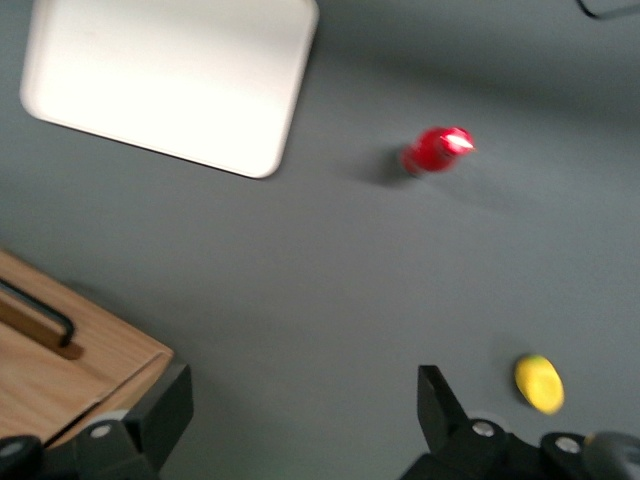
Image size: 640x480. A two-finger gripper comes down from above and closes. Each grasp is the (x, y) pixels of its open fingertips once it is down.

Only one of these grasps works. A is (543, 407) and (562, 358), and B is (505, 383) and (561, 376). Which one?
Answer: B

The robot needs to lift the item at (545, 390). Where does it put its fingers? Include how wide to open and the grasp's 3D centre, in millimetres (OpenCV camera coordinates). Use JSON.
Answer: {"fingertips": [[506, 389], [560, 371]], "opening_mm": 86, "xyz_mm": [323, 216, 590]}

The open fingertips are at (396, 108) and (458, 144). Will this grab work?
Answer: No

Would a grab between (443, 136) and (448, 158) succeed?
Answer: No

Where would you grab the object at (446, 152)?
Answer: [[437, 124], [453, 170]]

